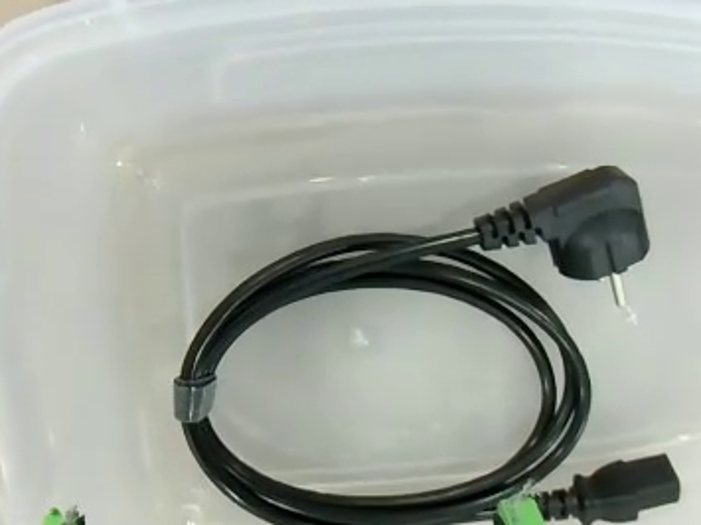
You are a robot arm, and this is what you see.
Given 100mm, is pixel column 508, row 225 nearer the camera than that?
no

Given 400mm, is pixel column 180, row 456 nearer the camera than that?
yes

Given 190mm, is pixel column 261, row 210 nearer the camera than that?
no

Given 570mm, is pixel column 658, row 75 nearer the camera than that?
yes

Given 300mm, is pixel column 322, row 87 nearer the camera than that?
yes

